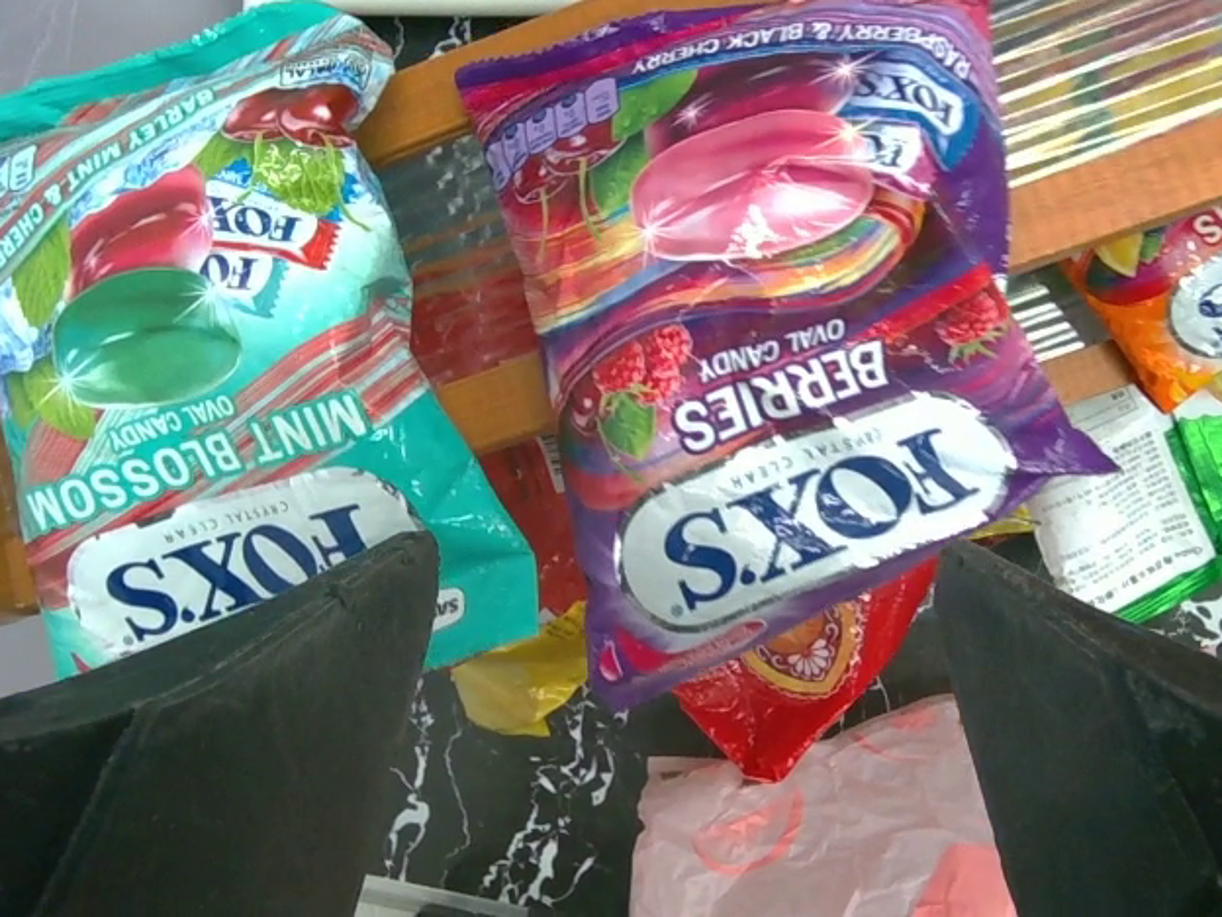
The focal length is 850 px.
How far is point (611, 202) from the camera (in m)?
0.18
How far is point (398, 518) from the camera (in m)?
0.19
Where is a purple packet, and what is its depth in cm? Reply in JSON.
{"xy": [749, 153], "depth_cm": 17.5}
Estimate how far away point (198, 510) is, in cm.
20.1
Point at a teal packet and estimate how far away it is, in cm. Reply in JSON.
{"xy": [235, 445], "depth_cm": 19.1}
